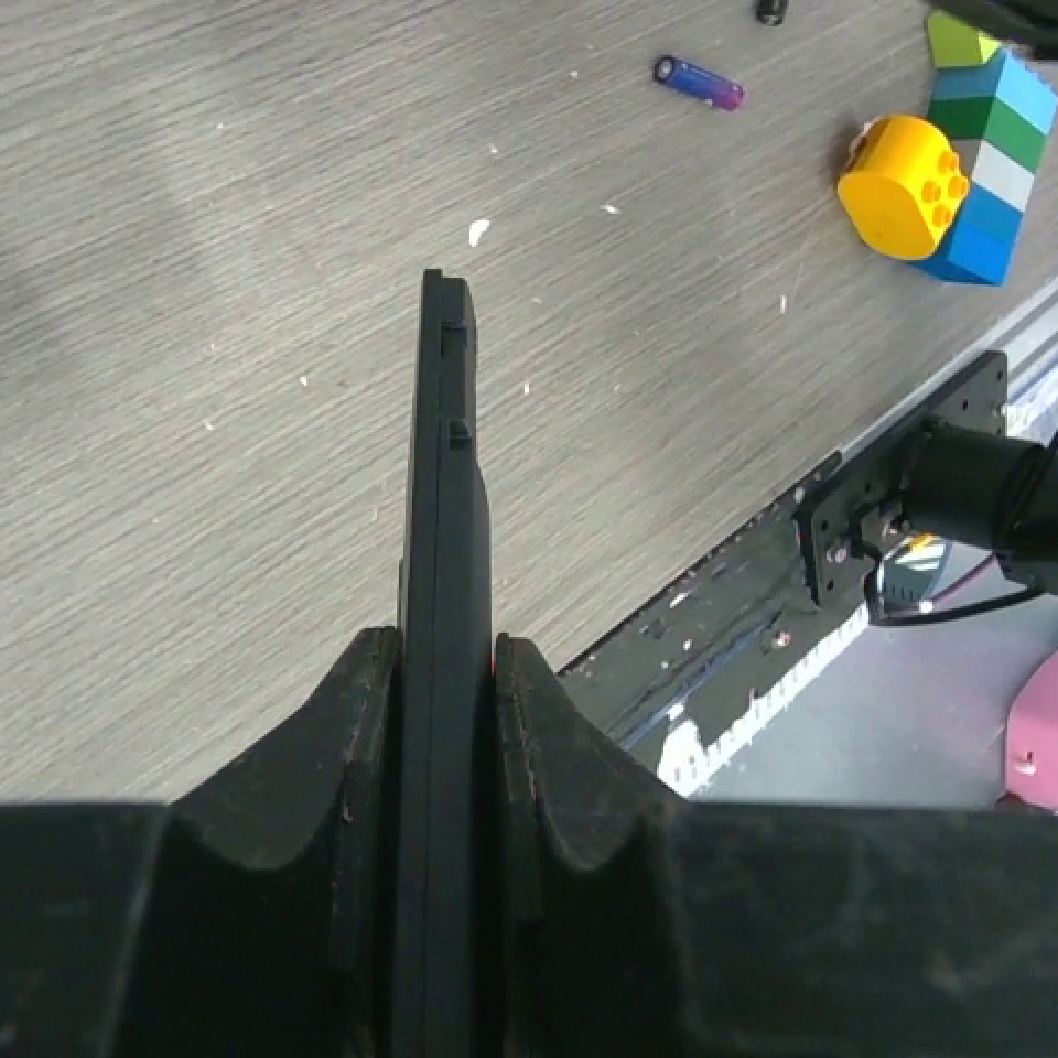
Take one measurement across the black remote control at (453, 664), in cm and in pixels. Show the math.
Actual size ≈ 1.1 cm
Edges: (403, 663), (489, 665)
Size in pixels = sqrt((489 - 403)^2 + (665 - 663)^2) = 86 px
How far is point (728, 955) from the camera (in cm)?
3.1
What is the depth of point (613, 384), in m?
0.392
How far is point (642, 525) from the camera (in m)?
0.428
